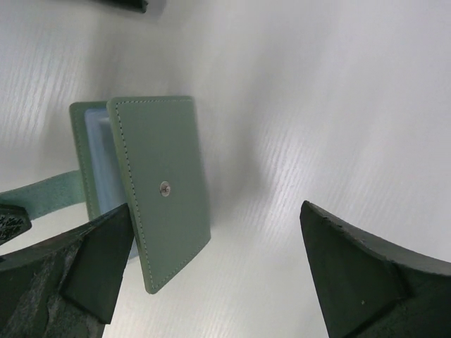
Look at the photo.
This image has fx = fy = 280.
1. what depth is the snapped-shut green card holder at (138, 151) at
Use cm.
~13.4cm
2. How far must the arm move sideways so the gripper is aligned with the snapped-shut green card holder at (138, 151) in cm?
Left: 3.8cm
